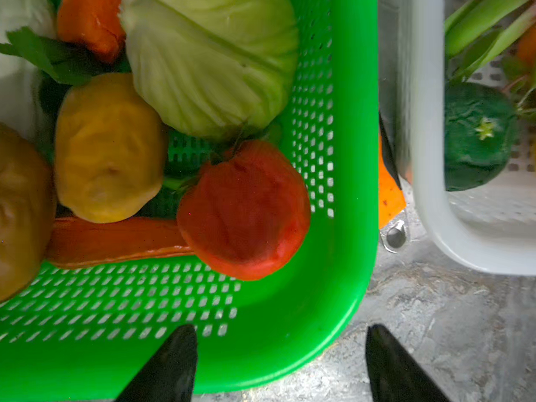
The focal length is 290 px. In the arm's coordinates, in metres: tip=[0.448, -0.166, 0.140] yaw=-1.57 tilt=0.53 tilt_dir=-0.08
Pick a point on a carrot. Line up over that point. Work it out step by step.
Carrot: pixel (88, 25)
Spot straight below the gripper: (273, 260)
Offset right in the picture ≈ -0.109 m
Offset up in the picture ≈ 0.139 m
Picture right, in the arm's axes = (cos(yaw), sin(yaw)) = (cos(-1.57), sin(-1.57)) = (0.001, -1.000)
Picture up, in the arm's axes = (-sin(yaw), cos(yaw)) = (1.000, 0.001)
Move = offset right × picture right + offset up × picture up = -0.109 × (0.001, -1.000) + 0.139 × (1.000, 0.001) = (0.139, 0.109) m
New position = tip + move = (0.448, -0.166) + (0.139, 0.109) = (0.587, -0.057) m
Length of the move = √(0.139² + 0.109²) = 0.177 m
Lined up before moving (within 0.02 m)? 0.177 ≥ 0.02, so no
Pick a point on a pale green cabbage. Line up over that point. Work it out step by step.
Pale green cabbage: pixel (209, 21)
Spot straight below the gripper: (273, 260)
Offset right in the picture ≈ -0.031 m
Offset up in the picture ≈ 0.120 m
Picture right, in the arm's axes = (cos(yaw), sin(yaw)) = (cos(-1.57), sin(-1.57)) = (0.001, -1.000)
Picture up, in the arm's axes = (-sin(yaw), cos(yaw)) = (1.000, 0.001)
Move = offset right × picture right + offset up × picture up = -0.031 × (0.001, -1.000) + 0.120 × (1.000, 0.001) = (0.120, 0.031) m
New position = tip + move = (0.448, -0.166) + (0.120, 0.031) = (0.568, -0.135) m
Length of the move = √(0.120² + 0.031²) = 0.124 m
Lined up before moving (within 0.02 m)? 0.124 ≥ 0.02, so no
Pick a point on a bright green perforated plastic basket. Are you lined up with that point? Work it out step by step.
Bright green perforated plastic basket: pixel (65, 342)
Spot straight below the gripper: (273, 260)
Offset right in the picture ≈ -0.098 m
Offset up in the picture ≈ -0.018 m
Picture right, in the arm's axes = (cos(yaw), sin(yaw)) = (cos(-1.57), sin(-1.57)) = (0.001, -1.000)
Picture up, in the arm's axes = (-sin(yaw), cos(yaw)) = (1.000, 0.001)
Move = offset right × picture right + offset up × picture up = -0.098 × (0.001, -1.000) + (-0.018) × (1.000, 0.001) = (-0.018, 0.098) m
New position = tip + move = (0.448, -0.166) + (-0.018, 0.098) = (0.430, -0.068) m
Length of the move = √((-0.018)² + 0.098²) = 0.100 m
Lined up (within 0.02 m)? 0.100 ≥ 0.02, so no
